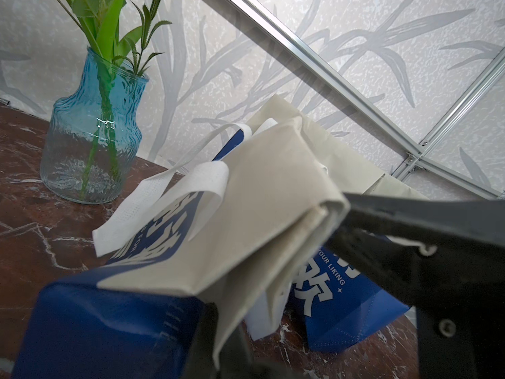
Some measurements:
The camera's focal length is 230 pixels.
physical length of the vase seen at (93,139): 19.5 centimetres
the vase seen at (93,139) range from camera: 31.4 centimetres
